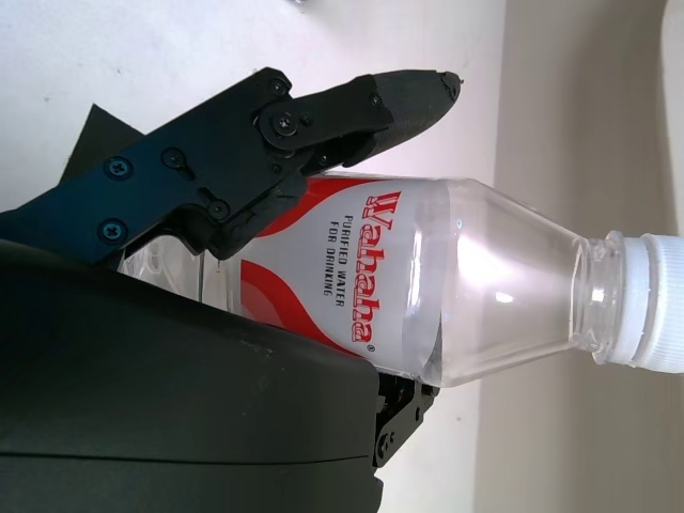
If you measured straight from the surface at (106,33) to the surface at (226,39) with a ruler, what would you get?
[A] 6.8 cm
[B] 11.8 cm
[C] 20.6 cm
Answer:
A
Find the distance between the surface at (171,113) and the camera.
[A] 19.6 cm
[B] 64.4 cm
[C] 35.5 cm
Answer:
A
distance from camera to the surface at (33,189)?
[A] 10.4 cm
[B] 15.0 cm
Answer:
B
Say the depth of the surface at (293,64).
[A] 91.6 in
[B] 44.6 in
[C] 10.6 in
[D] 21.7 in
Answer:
C
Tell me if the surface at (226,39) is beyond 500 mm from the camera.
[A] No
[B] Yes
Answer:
A
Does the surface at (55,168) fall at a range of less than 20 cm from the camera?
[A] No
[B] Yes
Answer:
B
